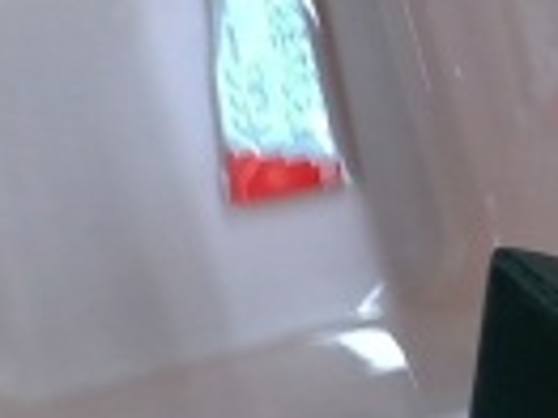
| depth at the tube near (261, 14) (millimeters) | 258 |
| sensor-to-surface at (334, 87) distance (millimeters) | 271 |
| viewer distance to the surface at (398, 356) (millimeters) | 270 |
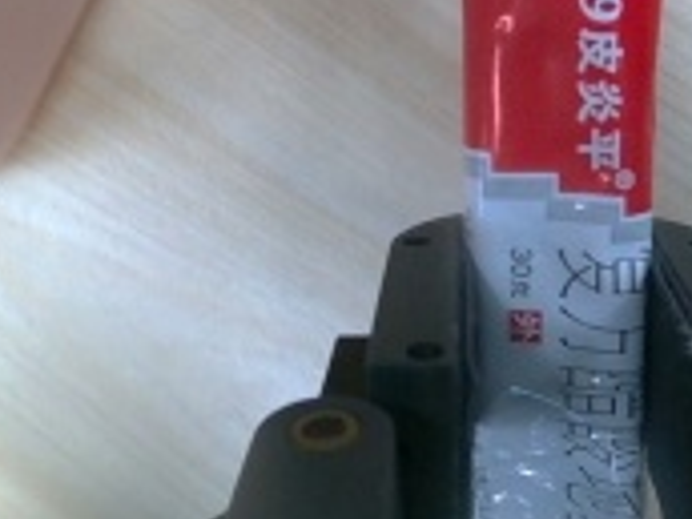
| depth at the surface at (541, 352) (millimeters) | 90 |
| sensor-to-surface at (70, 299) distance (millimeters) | 147 |
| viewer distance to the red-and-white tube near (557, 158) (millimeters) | 84 |
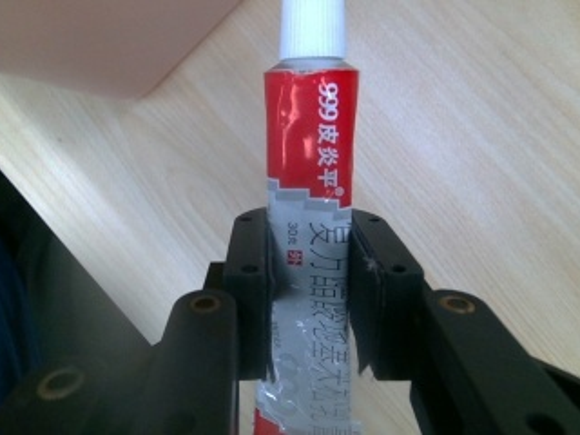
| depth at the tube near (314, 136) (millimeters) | 86 |
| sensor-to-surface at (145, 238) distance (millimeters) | 200 |
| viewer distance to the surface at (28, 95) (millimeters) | 193 |
